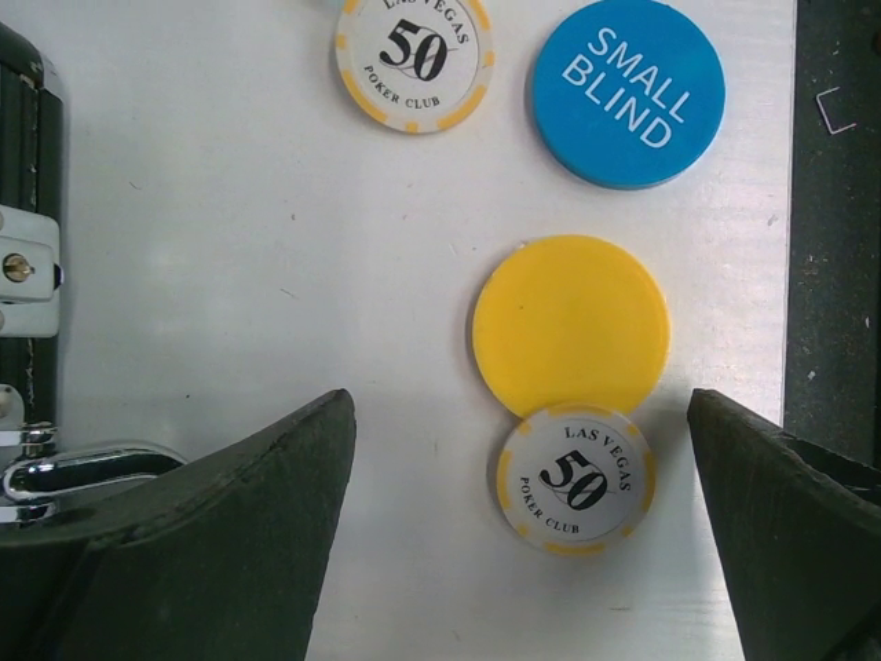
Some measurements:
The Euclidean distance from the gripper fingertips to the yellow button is 0.026 m.
